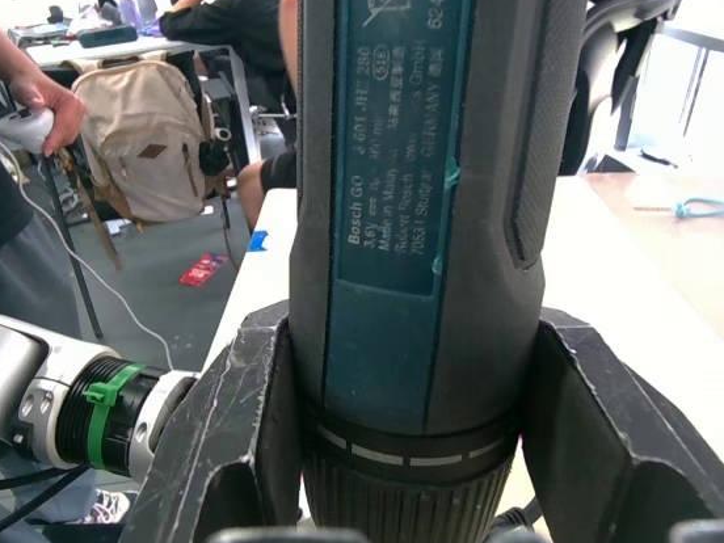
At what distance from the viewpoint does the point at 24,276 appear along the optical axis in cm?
74.0

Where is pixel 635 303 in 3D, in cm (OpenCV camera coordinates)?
(22.5, 2.7, 42.0)

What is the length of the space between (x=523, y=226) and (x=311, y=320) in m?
0.030

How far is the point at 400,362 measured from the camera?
2.66 inches

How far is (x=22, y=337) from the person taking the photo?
0.270 m

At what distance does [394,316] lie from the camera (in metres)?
0.065

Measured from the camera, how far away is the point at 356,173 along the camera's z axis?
6.2cm

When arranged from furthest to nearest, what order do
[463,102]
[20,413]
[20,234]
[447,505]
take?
[20,234], [20,413], [447,505], [463,102]

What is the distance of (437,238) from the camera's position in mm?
61

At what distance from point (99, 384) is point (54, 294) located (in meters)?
0.641

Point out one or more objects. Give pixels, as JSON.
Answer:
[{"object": "table", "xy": [179, 45]}]

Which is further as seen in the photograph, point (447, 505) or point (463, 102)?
point (447, 505)

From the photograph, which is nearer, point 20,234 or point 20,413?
point 20,413

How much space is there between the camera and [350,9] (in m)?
0.058

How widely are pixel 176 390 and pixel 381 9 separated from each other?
0.240m

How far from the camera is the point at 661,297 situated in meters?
0.426

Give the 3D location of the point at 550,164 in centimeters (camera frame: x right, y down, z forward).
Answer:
(2.3, -1.3, 6.2)
